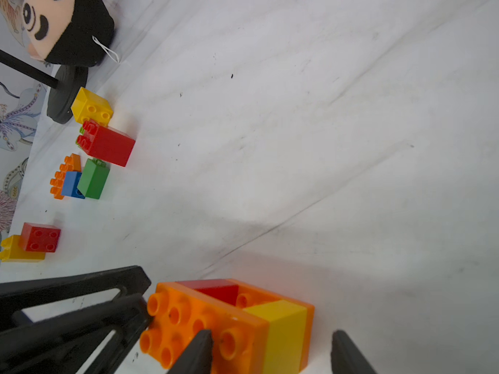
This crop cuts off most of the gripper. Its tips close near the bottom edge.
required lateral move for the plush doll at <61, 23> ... left
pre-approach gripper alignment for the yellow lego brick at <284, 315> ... 0.5 centimetres to the right and 0.1 centimetres up
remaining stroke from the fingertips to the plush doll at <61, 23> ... 30.7 centimetres
